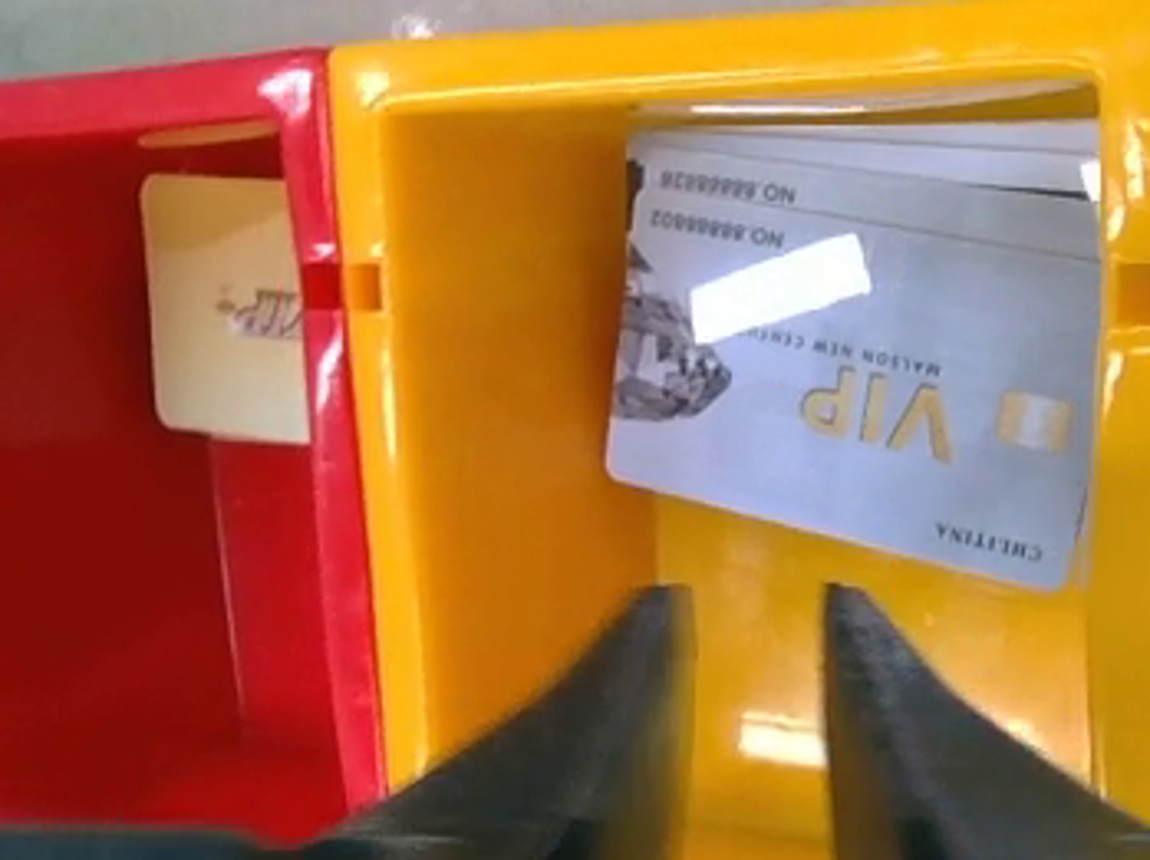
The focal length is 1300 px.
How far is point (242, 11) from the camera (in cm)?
28.4
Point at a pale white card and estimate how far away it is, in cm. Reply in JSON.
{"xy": [222, 261], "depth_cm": 26.7}
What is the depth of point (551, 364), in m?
0.224
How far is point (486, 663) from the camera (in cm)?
21.3
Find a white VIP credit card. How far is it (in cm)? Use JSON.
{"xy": [851, 377], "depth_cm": 21.8}
